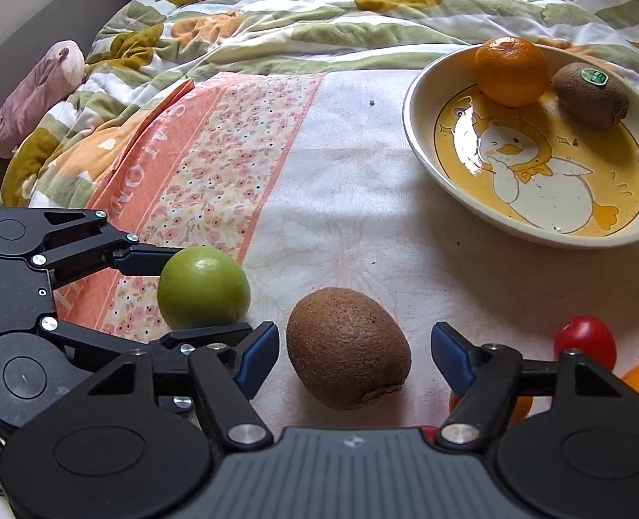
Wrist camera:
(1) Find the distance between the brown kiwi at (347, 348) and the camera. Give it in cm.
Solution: 14.7
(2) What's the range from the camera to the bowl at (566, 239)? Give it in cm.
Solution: 14.2
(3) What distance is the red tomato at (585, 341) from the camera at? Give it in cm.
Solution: 12.9
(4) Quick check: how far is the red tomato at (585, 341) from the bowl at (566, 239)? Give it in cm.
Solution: 5.0
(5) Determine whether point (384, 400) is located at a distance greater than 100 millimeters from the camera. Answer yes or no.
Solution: Yes.
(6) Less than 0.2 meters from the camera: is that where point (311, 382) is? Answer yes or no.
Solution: Yes.
